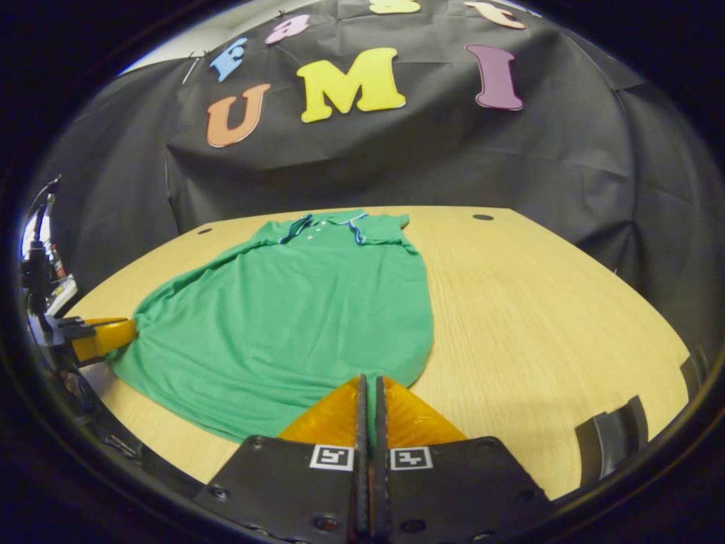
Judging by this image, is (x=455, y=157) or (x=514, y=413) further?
(x=455, y=157)

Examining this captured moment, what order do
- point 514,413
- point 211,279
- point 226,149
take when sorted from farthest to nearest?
point 226,149, point 211,279, point 514,413

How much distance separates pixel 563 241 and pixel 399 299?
41.3 centimetres

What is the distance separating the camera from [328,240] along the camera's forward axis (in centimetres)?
43.9

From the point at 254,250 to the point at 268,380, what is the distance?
320 mm

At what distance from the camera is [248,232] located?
0.571 m

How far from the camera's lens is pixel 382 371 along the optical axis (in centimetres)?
16.8

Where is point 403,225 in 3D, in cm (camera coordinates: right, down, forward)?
(8.5, -11.0, 48.9)

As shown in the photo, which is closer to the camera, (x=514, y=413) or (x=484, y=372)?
(x=514, y=413)

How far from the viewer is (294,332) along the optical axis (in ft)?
0.718

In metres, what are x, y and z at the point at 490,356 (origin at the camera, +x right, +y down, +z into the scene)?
(0.105, 0.079, 0.168)

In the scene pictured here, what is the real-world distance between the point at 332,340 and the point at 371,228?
0.315m

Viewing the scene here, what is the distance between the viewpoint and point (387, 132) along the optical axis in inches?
23.35

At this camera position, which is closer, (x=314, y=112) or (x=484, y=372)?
(x=484, y=372)

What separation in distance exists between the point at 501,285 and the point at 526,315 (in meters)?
0.065

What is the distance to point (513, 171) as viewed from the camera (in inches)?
21.39

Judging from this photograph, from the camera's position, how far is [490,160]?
1.825 ft

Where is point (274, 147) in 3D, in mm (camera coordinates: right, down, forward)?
(-307, -482, 683)

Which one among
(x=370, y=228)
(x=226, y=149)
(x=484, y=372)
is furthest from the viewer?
(x=226, y=149)

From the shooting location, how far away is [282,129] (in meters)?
0.648

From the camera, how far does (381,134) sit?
1.967 feet

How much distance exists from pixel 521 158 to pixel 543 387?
69.2 centimetres

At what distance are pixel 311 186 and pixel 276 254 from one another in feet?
1.463
